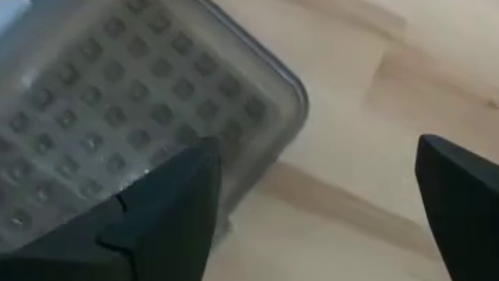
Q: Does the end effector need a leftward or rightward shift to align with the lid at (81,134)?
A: Left.
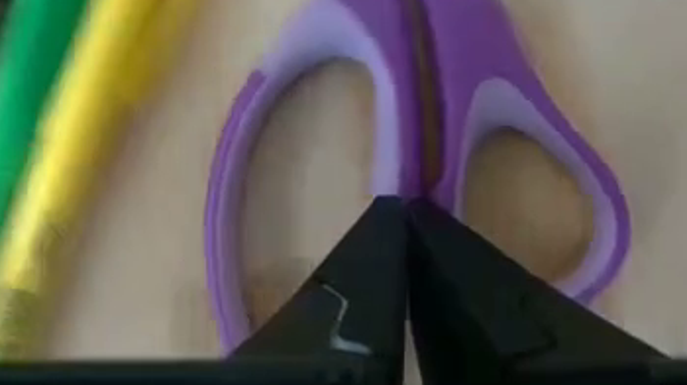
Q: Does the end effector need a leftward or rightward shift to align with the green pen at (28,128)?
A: Left.
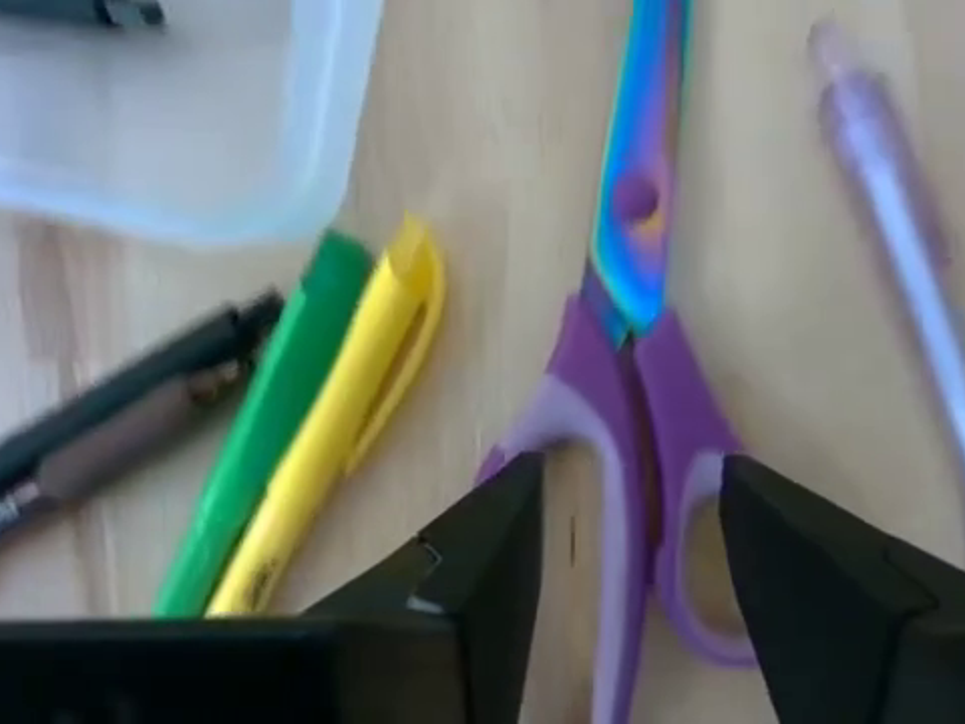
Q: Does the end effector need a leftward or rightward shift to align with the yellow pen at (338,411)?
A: Left.
